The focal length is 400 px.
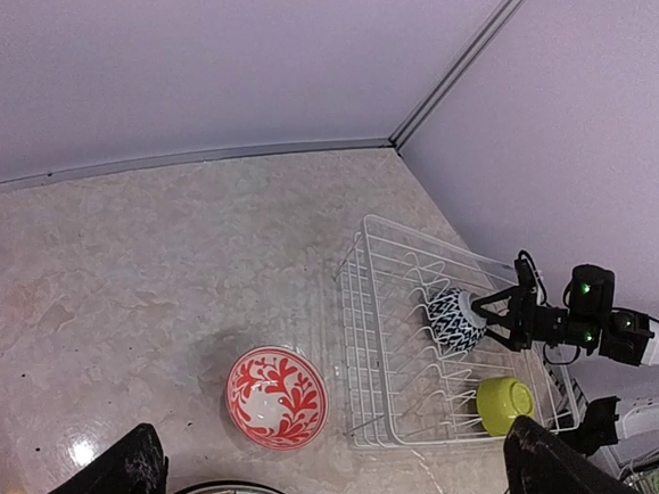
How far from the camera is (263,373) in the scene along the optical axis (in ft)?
1.436

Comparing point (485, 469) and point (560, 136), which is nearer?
point (485, 469)

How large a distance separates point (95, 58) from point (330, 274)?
44.6cm

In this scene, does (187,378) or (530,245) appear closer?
(187,378)

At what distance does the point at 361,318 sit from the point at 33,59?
0.556 meters

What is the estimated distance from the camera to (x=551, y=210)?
30.04 inches

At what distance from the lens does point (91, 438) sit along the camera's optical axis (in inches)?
12.61

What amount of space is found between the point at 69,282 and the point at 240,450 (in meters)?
0.271

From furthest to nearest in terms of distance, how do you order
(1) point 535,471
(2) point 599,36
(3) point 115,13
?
(2) point 599,36 > (3) point 115,13 > (1) point 535,471

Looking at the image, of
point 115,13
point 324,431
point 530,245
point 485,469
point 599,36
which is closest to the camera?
point 115,13

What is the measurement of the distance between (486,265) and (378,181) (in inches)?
12.17

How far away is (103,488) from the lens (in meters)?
0.064

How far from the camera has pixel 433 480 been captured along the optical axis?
1.570 feet

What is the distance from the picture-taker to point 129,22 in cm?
37.4

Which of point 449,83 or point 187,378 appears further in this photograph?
point 449,83

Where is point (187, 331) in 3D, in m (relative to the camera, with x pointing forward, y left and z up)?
(0.444, 0.166, -0.099)

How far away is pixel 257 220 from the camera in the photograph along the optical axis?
59.8 cm

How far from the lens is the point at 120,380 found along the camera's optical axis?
0.370 metres

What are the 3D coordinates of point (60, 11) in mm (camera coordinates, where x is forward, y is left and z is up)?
(308, 285, 250)

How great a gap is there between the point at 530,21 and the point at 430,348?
2.298 ft

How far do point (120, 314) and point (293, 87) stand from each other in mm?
449

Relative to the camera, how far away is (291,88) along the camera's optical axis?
0.639 metres

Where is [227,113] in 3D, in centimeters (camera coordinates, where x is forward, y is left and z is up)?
(60.6, 16.4, 21.4)
